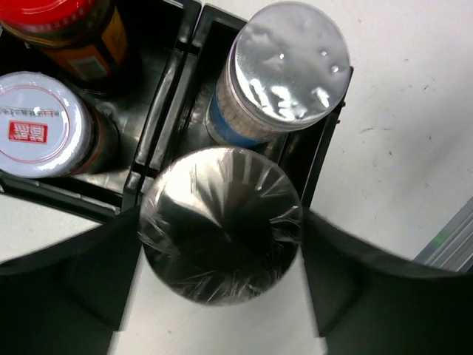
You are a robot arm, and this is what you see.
Question: Quick check: width of the silver-capped shaker at (220, 222)? Measure in cm.
Answer: Around 6.7 cm.

Question: Which of these two is further from the camera: the red-lidded dark jar at (59, 18), the silver-capped jar at (41, 122)?
Answer: The silver-capped jar.

Question: Quick one: depth of the blue-labelled shaker at (284, 66)? Measure in cm.
Answer: Around 13.2 cm.

